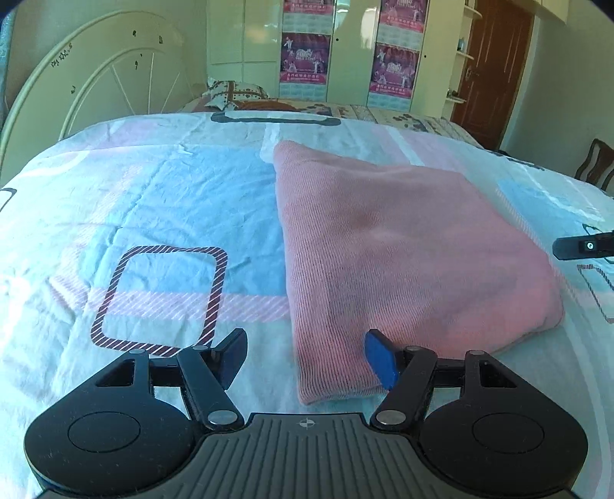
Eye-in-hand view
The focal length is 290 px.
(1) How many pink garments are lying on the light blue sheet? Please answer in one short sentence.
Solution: There is one pink garment on the sheet.
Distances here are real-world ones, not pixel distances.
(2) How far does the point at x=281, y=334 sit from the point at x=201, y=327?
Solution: 2.2 inches
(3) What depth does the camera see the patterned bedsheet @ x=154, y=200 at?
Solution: 11.1 inches
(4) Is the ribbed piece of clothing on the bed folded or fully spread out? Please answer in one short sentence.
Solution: The piece of clothing is folded.
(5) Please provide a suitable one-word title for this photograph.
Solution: Laundry
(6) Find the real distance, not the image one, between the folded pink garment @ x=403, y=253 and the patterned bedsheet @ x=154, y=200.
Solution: 10.3 inches
